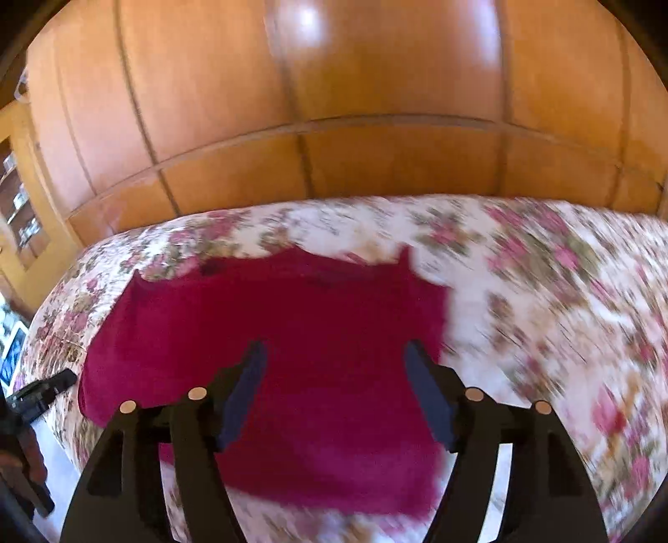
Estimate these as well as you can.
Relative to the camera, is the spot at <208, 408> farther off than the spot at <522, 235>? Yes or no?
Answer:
no
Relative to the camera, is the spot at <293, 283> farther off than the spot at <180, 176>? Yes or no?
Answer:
no
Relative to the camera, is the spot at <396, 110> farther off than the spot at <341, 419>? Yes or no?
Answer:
yes
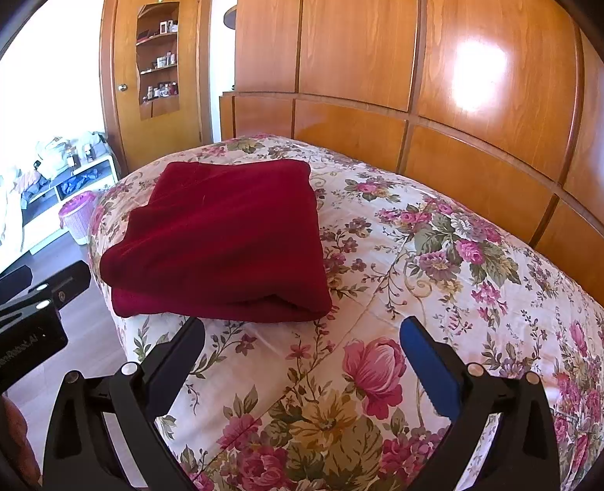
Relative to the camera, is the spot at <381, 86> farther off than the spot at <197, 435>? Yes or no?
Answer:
yes
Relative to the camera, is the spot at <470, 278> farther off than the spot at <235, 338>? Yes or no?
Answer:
yes
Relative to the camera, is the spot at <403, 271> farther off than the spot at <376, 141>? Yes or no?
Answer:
no
